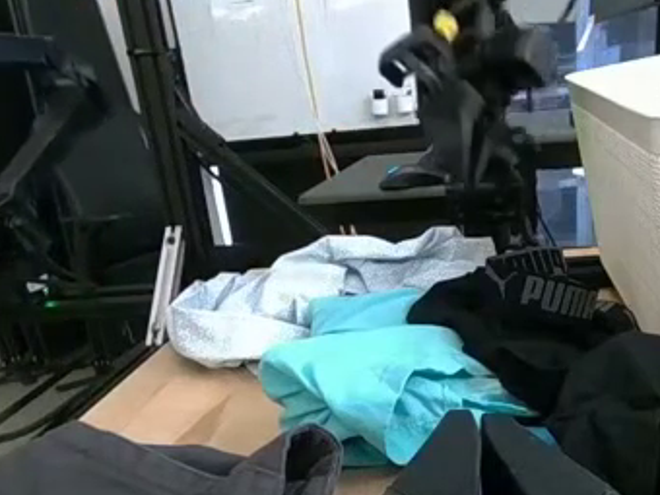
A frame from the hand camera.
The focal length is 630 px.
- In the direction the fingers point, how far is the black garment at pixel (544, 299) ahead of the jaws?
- The black garment at pixel (544, 299): 39.4 cm.
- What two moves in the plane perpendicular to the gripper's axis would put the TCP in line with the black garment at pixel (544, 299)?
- Move the gripper 8.7 cm to the right and 10.1 cm down.
